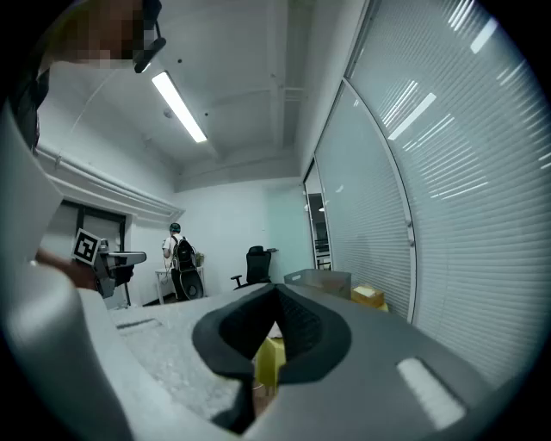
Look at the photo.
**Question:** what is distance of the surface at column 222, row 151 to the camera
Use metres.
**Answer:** about 3.10 m

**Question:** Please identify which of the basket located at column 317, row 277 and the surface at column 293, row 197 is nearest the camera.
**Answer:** the basket located at column 317, row 277

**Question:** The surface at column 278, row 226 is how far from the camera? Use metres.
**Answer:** about 2.68 m

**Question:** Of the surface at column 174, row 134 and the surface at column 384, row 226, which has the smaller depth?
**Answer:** the surface at column 384, row 226

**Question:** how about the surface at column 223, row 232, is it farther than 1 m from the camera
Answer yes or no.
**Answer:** yes

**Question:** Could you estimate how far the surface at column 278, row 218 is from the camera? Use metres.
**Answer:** about 2.71 m

